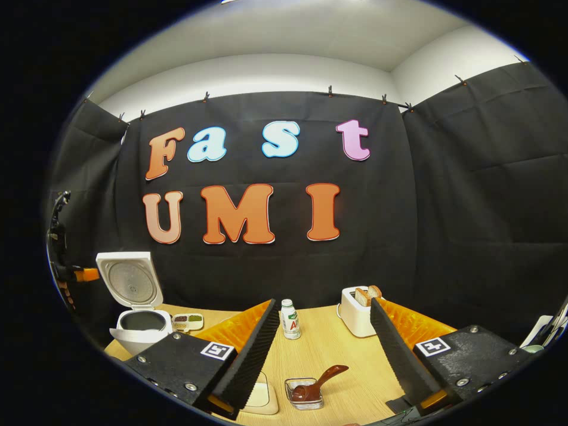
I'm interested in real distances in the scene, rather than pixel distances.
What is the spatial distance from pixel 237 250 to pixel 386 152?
0.969 meters

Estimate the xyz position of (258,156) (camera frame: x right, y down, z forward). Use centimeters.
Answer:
(-13.5, -31.0, 88.7)

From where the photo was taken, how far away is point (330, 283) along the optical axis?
2.931ft

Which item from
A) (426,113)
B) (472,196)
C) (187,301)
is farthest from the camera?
(187,301)

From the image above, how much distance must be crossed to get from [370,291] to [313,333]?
28.6 centimetres

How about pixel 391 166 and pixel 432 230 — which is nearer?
pixel 432 230

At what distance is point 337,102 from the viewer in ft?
2.884

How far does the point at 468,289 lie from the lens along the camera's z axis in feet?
1.518

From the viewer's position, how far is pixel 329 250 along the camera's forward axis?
891 millimetres

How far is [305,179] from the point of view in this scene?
2.908ft

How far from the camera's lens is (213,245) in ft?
2.926

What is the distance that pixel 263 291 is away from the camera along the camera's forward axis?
35.21 inches

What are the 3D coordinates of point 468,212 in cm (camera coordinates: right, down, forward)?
(77.5, -1.0, 52.2)

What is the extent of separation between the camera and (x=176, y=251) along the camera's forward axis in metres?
0.894

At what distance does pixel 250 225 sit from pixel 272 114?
2.171 feet

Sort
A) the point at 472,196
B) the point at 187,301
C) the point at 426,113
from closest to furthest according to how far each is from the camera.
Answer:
the point at 472,196, the point at 426,113, the point at 187,301

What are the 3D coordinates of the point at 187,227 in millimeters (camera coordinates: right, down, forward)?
(-505, 77, 891)

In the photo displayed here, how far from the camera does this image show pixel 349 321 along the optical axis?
53.8cm

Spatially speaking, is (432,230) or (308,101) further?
(308,101)

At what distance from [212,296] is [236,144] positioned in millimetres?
910

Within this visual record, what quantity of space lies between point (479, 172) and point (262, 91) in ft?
4.133

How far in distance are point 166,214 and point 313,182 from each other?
804mm
